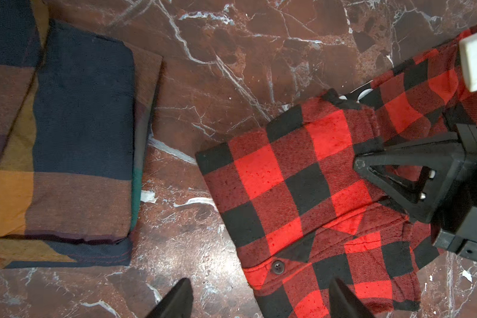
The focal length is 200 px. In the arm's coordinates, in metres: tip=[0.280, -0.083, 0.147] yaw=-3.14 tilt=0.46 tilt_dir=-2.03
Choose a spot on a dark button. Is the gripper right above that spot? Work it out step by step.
Dark button: pixel (277, 266)
Where the gripper would land: (235, 224)
Gap right in the image ≈ 0.043 m
Gap up in the image ≈ -0.041 m
Image right, in the arm's axes = (cos(yaw), sin(yaw)) = (cos(-3.14), sin(-3.14)) = (-1.000, -0.002)
Image up, in the arm's axes = (-sin(yaw), cos(yaw)) = (0.002, -1.000)
Move = gap right · image right + gap up · image up = 0.043 · (-1.000, -0.002) + (-0.041) · (0.002, -1.000) = (-0.043, 0.041) m
New position = tip + move = (0.280, -0.083) + (-0.043, 0.041) = (0.237, -0.042) m
Length of the move = √((-0.043)² + 0.041²) = 0.059 m
Lined up (within 0.02 m)? 0.059 ≥ 0.02, so no
